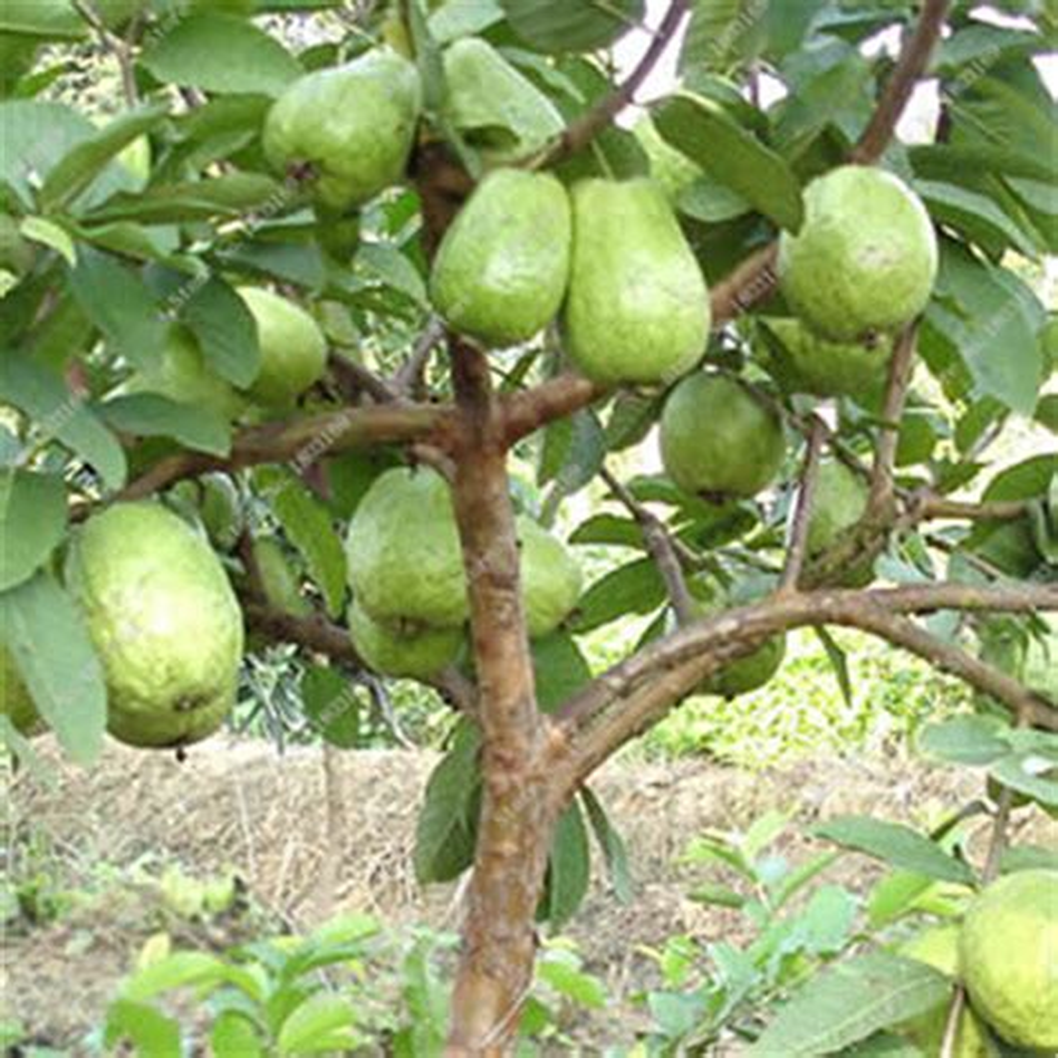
Can you tell how far the leaf near [449, 811] is from the camera, in m?

1.47 metres

Can you tell how far the thin twig near [804, 507] is from the camera, in m?

1.34 metres

Can you tell how far the green leaf near [896, 847] is from the camera, in m?

1.20 metres

Can you tell how far the green guava fruit near [157, 623] is from the camera, in m?

1.13 metres

Can you tell how far point [641, 411] is from the camera, in m?

1.53 metres

Can you tell how far point [956, 280] is from the camera, in m?

1.29 metres

Where along the depth axis is point [311, 349], counting from the camera, in m?

1.27 metres

From the viewpoint of this shot, is point [501, 594] under 0.7 metres away?

nope

